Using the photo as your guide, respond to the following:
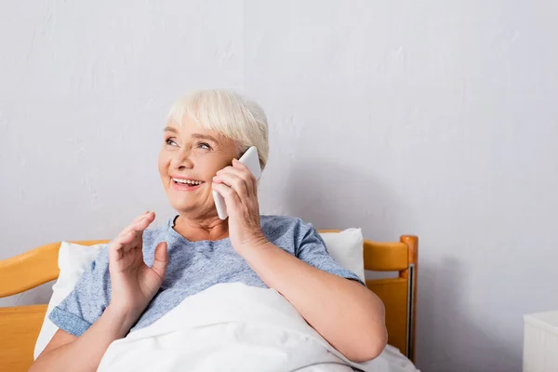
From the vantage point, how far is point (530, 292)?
1.85 m

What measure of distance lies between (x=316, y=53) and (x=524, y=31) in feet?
2.23

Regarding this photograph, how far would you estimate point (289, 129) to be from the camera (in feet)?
5.66

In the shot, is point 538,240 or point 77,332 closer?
point 77,332

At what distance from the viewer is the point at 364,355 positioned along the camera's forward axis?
107cm

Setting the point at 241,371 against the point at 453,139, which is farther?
the point at 453,139

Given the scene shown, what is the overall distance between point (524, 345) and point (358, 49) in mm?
1003

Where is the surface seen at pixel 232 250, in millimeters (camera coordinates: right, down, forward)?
(-106, 146, 1253)

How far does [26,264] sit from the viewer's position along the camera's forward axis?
1389mm

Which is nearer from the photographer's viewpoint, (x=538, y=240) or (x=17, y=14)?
(x=17, y=14)

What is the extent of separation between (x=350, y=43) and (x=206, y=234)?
2.59ft

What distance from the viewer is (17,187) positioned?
1490 millimetres

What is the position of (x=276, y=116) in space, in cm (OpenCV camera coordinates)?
(-1, -22, 172)

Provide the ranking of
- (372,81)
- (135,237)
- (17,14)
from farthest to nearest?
(372,81) → (17,14) → (135,237)

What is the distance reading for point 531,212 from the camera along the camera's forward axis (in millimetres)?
1832

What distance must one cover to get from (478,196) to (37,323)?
1.36 meters

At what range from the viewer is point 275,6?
66.7 inches

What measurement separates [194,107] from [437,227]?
0.94 m

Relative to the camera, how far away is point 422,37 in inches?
68.3

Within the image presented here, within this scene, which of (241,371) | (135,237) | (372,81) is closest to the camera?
(241,371)

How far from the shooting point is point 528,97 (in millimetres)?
1796

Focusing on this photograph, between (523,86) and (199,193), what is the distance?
1.16 metres

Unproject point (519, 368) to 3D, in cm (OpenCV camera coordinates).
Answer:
(82, 62, 188)
